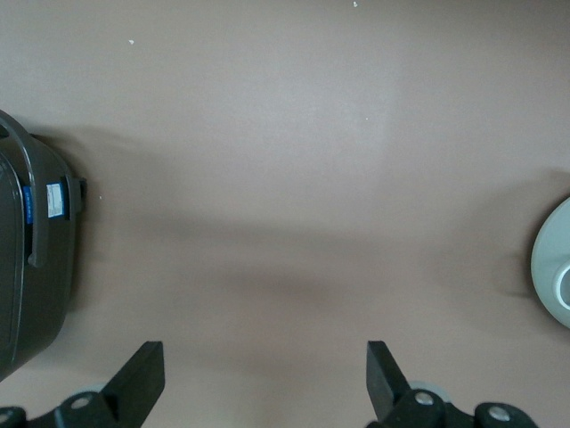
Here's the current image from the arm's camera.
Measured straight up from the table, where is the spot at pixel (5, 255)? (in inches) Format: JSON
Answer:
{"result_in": 6}
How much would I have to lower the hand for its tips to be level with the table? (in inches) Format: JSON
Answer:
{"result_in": 15}
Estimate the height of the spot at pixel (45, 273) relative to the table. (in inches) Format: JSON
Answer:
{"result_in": 4}
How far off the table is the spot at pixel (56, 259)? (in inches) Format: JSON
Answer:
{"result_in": 3}
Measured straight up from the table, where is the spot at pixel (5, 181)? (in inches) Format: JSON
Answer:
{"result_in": 6}
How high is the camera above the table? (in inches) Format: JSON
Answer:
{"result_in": 21}
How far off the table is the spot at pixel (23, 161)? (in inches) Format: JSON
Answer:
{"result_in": 5}
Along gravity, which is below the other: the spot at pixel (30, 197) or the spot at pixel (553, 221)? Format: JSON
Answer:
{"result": "spot at pixel (553, 221)"}
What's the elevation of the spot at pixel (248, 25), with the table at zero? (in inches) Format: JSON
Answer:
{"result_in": 0}
